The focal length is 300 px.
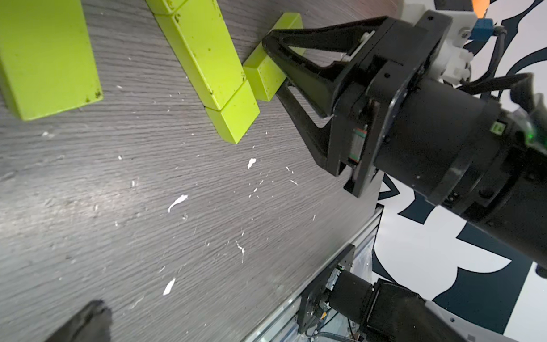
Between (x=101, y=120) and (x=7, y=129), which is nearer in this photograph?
(x=7, y=129)

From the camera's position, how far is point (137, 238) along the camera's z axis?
0.561ft

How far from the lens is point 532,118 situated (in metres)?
0.141

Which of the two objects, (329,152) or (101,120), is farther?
(329,152)

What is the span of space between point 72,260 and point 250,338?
248 millimetres

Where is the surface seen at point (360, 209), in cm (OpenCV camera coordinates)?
(16.2, 6.5, 59.7)

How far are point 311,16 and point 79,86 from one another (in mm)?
207

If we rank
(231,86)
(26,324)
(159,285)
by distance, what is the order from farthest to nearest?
1. (159,285)
2. (231,86)
3. (26,324)

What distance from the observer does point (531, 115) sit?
143mm

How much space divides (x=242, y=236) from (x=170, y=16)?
0.608ft

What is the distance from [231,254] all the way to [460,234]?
614mm

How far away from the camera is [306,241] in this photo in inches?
16.08

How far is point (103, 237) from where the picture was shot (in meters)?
0.152

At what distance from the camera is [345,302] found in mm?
493

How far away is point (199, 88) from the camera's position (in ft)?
0.551

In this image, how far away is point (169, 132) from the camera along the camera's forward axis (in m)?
0.167

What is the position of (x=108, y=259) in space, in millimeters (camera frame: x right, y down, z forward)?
(-90, 45, 159)

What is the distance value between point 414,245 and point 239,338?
1.820 ft

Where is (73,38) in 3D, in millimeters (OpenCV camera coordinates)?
(-74, -46, 102)

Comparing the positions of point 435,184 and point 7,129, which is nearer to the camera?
point 7,129

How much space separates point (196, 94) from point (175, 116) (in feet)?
0.063

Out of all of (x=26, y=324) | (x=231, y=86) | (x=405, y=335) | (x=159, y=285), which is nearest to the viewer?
(x=405, y=335)

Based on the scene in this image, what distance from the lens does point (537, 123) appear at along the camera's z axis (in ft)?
0.456
